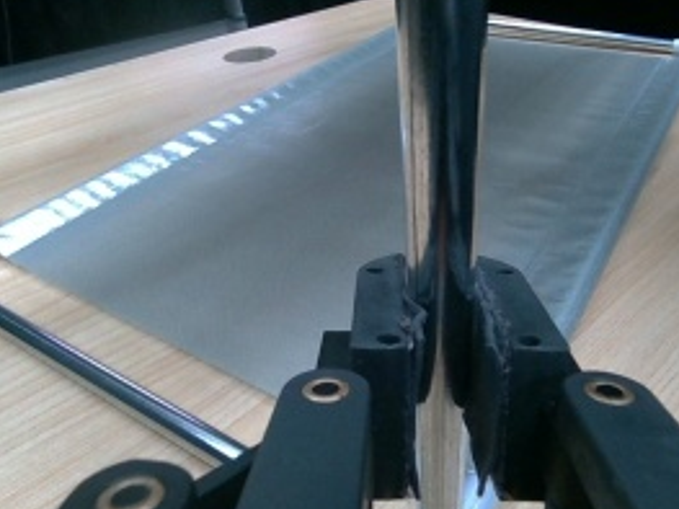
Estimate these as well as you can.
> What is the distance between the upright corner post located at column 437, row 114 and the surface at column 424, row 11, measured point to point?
about 0.5in
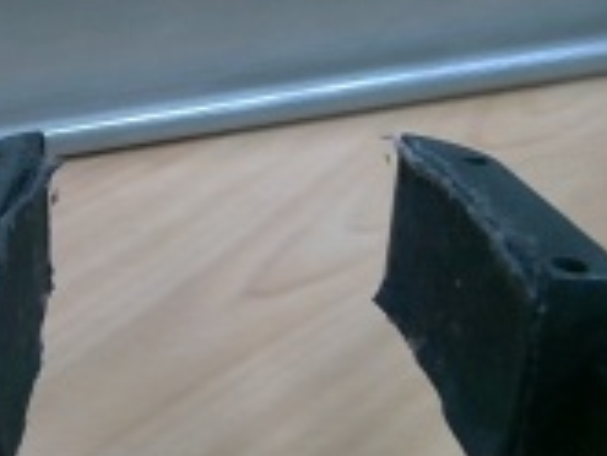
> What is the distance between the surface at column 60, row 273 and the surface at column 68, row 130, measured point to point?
about 1.9in
